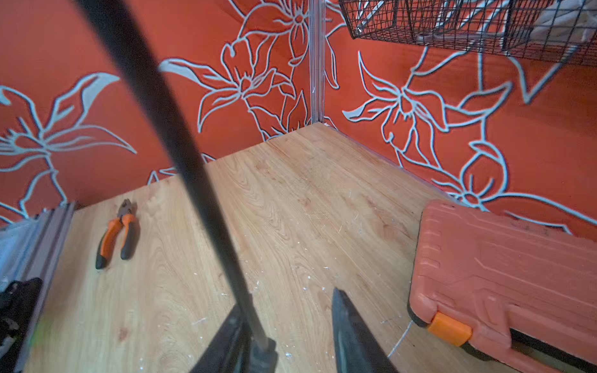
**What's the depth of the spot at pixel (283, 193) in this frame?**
0.422 metres

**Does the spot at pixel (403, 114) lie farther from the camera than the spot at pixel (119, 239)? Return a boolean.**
true

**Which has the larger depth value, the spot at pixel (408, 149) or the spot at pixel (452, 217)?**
the spot at pixel (408, 149)

